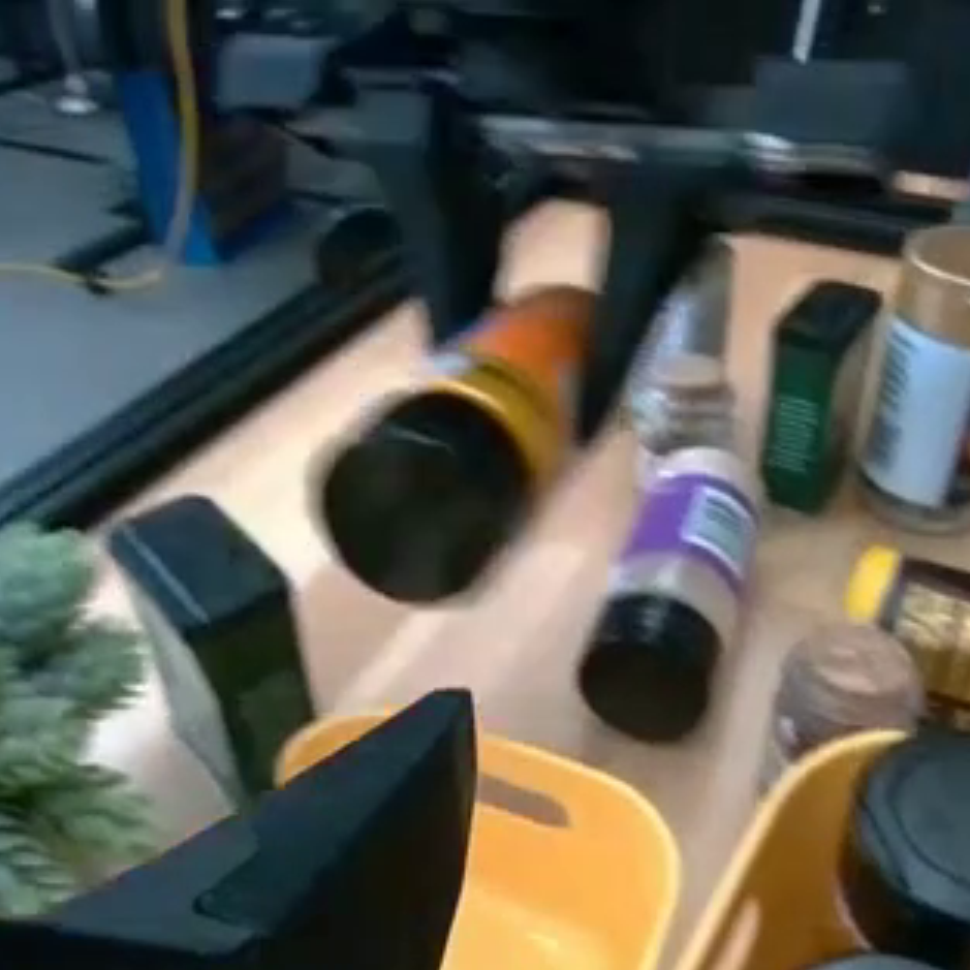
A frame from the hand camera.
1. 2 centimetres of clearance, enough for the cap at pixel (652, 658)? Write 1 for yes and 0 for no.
0
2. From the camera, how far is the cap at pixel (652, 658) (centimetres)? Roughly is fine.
approx. 31 centimetres
